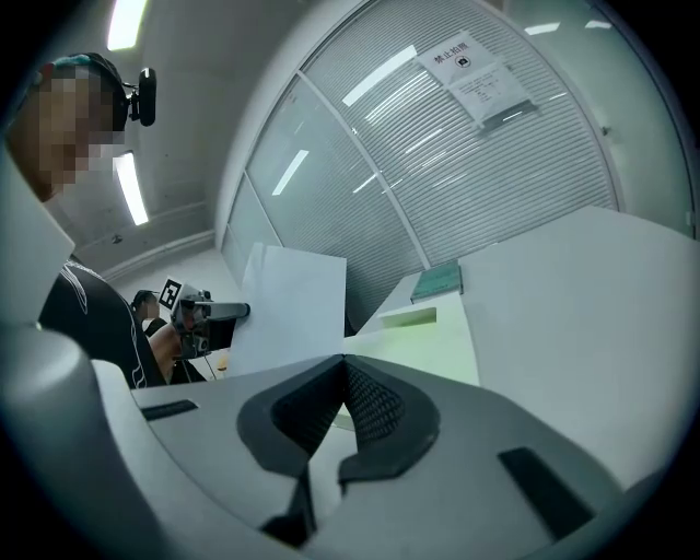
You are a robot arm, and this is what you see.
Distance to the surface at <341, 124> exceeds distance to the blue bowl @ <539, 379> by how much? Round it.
No blue bowl in view, so I can't say.
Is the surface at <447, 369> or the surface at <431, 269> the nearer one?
The surface at <447, 369>.
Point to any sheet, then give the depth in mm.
<290, 301>, 299 millimeters
